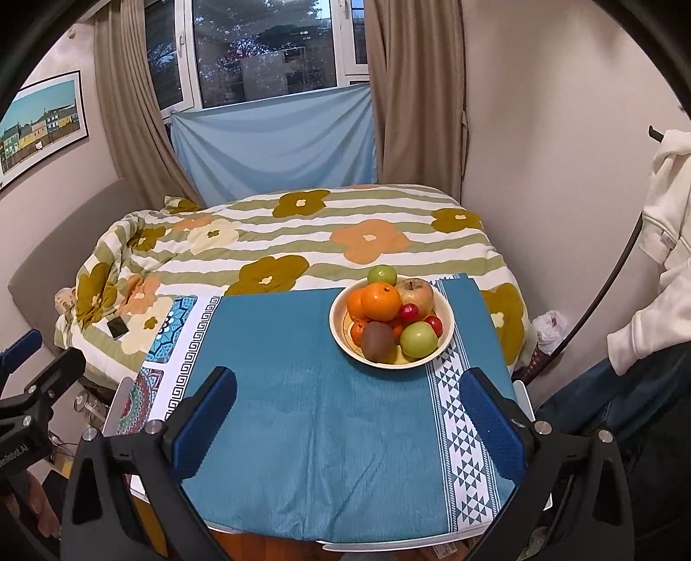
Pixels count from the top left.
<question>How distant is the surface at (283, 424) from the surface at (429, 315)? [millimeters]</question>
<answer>290</answer>
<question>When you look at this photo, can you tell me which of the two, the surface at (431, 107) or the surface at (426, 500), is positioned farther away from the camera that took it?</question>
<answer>surface at (431, 107)</answer>
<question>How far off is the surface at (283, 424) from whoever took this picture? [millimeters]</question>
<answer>324</answer>
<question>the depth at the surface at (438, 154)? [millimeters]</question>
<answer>1344</answer>
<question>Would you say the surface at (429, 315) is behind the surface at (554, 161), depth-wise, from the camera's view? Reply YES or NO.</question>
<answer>NO</answer>
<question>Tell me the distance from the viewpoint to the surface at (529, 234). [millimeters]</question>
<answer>846</answer>
